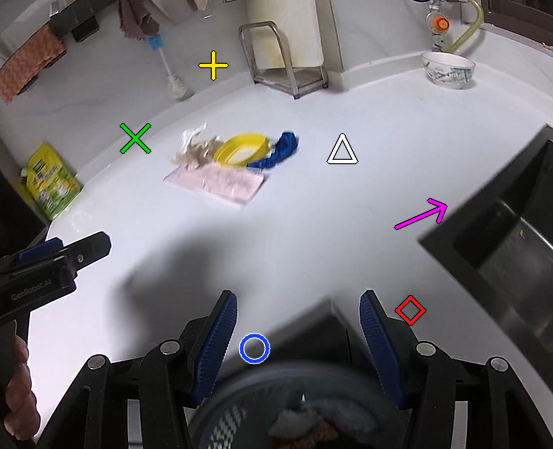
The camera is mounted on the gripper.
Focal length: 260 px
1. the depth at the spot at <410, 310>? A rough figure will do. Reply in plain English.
0.18 m, roughly.
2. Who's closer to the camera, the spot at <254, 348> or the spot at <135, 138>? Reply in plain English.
The spot at <254, 348> is closest.
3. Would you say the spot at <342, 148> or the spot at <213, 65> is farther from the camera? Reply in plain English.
The spot at <213, 65>, by depth.
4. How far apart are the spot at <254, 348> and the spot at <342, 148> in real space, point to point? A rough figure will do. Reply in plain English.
Estimated: 0.26 m.
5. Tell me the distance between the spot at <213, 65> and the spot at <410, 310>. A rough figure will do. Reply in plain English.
That's roughly 0.65 m.
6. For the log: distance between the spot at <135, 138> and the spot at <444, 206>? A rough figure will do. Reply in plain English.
Looks like 0.66 m.
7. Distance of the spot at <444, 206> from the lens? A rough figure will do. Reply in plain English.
I'd say 0.23 m.
